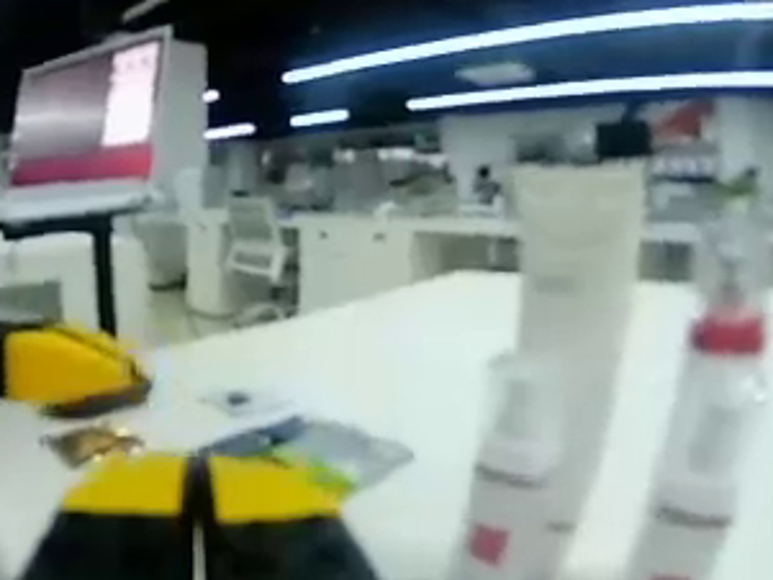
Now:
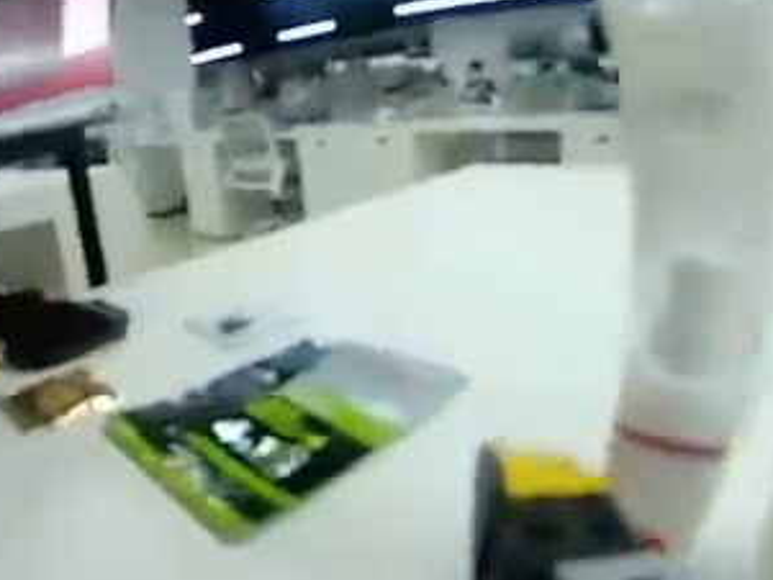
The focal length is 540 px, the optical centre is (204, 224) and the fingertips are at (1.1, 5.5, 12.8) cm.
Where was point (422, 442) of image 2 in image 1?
[367, 499]
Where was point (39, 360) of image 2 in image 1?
[80, 411]
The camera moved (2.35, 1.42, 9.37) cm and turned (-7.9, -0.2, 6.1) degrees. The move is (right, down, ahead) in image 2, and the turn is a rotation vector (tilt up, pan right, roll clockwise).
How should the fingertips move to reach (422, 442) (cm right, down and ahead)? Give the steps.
Same point in image 1: (367, 499)
Lens distortion: too large to triangulate
Depth ~ 21.9 cm
Right of the camera ~ 10.1 cm
Down from the camera ~ 10.1 cm
From the fingertips = (right, down, depth) - fingertips = (10.1, 10.1, 21.9) - (1.1, 5.5, 12.8) = (9.0, 4.6, 9.1) cm
Is that point where the fingertips would close? no
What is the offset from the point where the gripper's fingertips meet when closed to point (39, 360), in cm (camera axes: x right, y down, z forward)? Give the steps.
Same point in image 1: (80, 411)
Lens distortion: small
Corrected for the turn = (80, 411) rotated by (7.9, 0.2, -6.1) degrees = (103, 342)
Disparity in x = 103 - 39 = 64 px
Pixels from centre = 103 - 204 = -101 px
Depth = (focal length * move right - pixels from centre * move ahead) / disparity = (540 * 2.35 - (-101) * 9.37) / 64 = (1269 - (-946.37)) / 64 = 2215.37 / 64 = 34.6 cm
Right of the camera ~ -11.2 cm
Down from the camera ~ 9.3 cm
From the fingertips = (right, down, depth) - fingertips = (-11.2, 9.3, 34.6) - (1.1, 5.5, 12.8) = (-12.3, 3.8, 21.8) cm
Is that point where the fingertips would close? no
